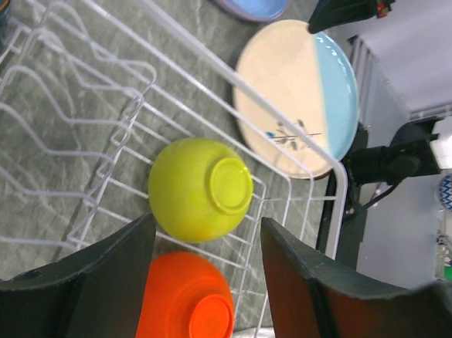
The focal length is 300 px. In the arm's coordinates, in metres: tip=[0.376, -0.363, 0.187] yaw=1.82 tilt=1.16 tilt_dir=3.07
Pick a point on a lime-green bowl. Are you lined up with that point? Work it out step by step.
Lime-green bowl: pixel (200, 183)
Where the gripper would land if lowered straight down: (107, 229)
Gap right in the picture ~ 0.057 m
Gap up in the picture ~ 0.040 m
Picture right, in the arm's axes = (cos(yaw), sin(yaw)) = (cos(1.82), sin(1.82)) = (-0.247, 0.969)
Picture up, in the arm's axes = (-sin(yaw), cos(yaw)) = (-0.969, -0.247)
Move = gap right * picture right + gap up * picture up = 0.057 * (-0.247, 0.969) + 0.040 * (-0.969, -0.247) = (-0.053, 0.045) m
Goal = tip + move = (0.376, -0.363) + (-0.053, 0.045) = (0.323, -0.318) m
Distance to move = sqrt((-0.053)**2 + 0.045**2) = 0.070 m
Lined up (within 0.02 m)? 0.070 >= 0.02, so no
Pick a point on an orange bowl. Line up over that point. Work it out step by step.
Orange bowl: pixel (186, 319)
Where the gripper would land if lowered straight down: (107, 229)
Gap right in the picture ~ 0.046 m
Gap up in the picture ~ -0.071 m
Picture right, in the arm's axes = (cos(yaw), sin(yaw)) = (cos(1.82), sin(1.82)) = (-0.247, 0.969)
Picture up, in the arm's axes = (-sin(yaw), cos(yaw)) = (-0.969, -0.247)
Move = gap right * picture right + gap up * picture up = 0.046 * (-0.247, 0.969) + (-0.071) * (-0.969, -0.247) = (0.057, 0.062) m
Goal = tip + move = (0.376, -0.363) + (0.057, 0.062) = (0.433, -0.301) m
Distance to move = sqrt(0.057**2 + 0.062**2) = 0.084 m
Lined up to begin with (within 0.02 m)? 0.084 >= 0.02, so no
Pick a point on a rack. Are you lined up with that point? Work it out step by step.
Rack: pixel (76, 113)
Where the gripper would land if lowered straight down: (107, 229)
Gap right in the picture ~ -0.036 m
Gap up in the picture ~ 0.104 m
Picture right, in the arm's axes = (cos(yaw), sin(yaw)) = (cos(1.82), sin(1.82)) = (-0.247, 0.969)
Picture up, in the arm's axes = (-sin(yaw), cos(yaw)) = (-0.969, -0.247)
Move = gap right * picture right + gap up * picture up = -0.036 * (-0.247, 0.969) + 0.104 * (-0.969, -0.247) = (-0.092, -0.061) m
Goal = tip + move = (0.376, -0.363) + (-0.092, -0.061) = (0.284, -0.424) m
Distance to move = sqrt((-0.092)**2 + (-0.061)**2) = 0.110 m
Lined up (within 0.02 m)? 0.110 >= 0.02, so no
